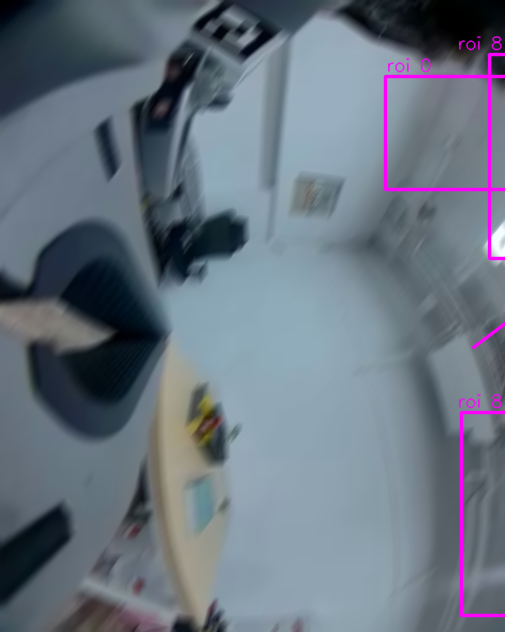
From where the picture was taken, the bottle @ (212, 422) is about 0.70 m away.
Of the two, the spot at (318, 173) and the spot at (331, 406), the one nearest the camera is the spot at (331, 406).
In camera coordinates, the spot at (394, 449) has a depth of 1.13 m.
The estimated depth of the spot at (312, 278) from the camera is 2.20 m.
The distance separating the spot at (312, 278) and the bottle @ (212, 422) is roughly 2.00 m.
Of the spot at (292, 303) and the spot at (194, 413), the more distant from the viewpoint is the spot at (292, 303).
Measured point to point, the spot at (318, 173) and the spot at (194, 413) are 2.51 m apart.
